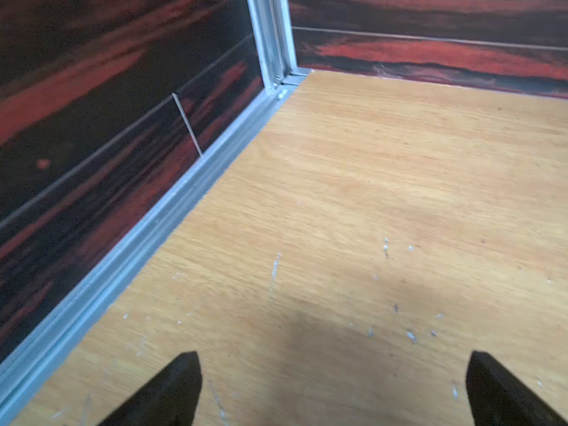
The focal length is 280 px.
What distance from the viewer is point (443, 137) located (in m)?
0.272

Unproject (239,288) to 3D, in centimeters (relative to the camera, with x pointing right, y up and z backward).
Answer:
(-3.0, -5.2, -21.1)

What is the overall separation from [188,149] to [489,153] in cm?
34.6

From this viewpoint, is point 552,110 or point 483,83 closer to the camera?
point 552,110

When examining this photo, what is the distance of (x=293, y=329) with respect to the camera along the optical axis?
7.17 inches

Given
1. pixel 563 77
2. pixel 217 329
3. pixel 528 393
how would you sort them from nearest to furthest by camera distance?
1. pixel 528 393
2. pixel 217 329
3. pixel 563 77

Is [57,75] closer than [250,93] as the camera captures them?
Yes

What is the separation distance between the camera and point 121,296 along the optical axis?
0.230 m

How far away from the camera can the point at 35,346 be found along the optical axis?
0.243m

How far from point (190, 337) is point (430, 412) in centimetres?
15.1

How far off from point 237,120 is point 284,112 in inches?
2.34

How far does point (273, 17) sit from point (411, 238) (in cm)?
36.0

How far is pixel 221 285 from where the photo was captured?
215mm

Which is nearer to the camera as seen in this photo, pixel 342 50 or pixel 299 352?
pixel 299 352

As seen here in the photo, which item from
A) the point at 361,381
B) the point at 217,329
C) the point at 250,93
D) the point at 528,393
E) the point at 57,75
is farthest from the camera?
the point at 250,93

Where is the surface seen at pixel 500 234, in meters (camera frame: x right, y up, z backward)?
(0.167, -0.015, -0.191)

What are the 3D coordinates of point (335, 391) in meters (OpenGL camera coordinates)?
(0.030, -0.095, -0.155)

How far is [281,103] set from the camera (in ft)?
1.225

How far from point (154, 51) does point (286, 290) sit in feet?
0.908

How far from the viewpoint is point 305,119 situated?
335mm

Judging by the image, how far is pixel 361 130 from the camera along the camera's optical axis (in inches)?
11.96

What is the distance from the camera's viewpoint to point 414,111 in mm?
308

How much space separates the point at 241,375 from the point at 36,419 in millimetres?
119
